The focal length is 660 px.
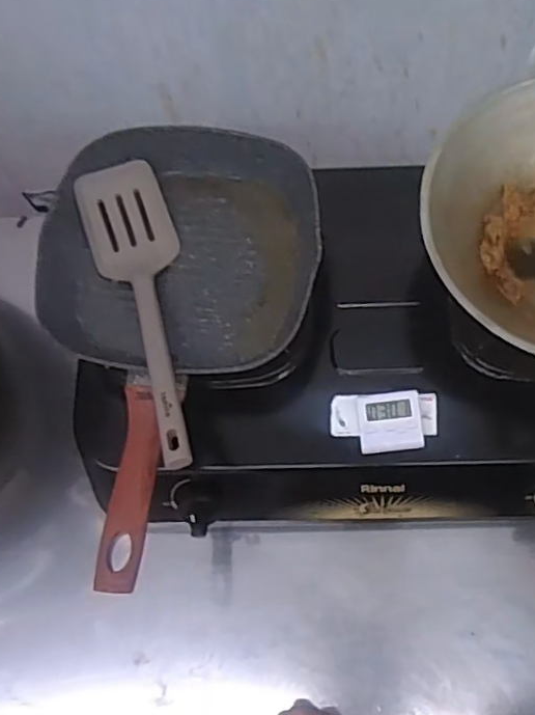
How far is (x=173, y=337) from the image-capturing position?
0.62m

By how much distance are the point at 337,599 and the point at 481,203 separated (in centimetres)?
40.9

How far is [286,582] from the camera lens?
64.3 centimetres

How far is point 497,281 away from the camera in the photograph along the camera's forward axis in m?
0.60

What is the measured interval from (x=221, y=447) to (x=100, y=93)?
584 mm

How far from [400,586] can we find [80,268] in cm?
44.3

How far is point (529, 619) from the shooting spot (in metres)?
0.61

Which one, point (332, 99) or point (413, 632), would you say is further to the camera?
point (332, 99)

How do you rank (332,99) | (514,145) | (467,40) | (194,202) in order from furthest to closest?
(332,99), (467,40), (194,202), (514,145)

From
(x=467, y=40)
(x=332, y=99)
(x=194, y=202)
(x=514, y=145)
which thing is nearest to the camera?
(x=514, y=145)

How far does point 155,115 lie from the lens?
102.1 cm

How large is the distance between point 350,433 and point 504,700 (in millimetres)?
309

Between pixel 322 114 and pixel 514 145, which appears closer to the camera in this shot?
pixel 514 145

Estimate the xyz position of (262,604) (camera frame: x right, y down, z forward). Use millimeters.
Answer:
(-4, 251, 638)

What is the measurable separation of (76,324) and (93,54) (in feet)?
1.58

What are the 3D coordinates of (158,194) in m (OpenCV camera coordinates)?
(-0.099, -0.147, 0.661)

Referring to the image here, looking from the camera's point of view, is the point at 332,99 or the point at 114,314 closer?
the point at 114,314

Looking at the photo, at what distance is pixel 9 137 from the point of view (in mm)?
1108

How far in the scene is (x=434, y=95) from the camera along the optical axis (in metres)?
0.97

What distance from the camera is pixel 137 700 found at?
638mm

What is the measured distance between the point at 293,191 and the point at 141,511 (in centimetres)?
33.0

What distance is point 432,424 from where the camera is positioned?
59.1 cm

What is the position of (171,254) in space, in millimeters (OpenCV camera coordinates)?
(-87, -91, 655)
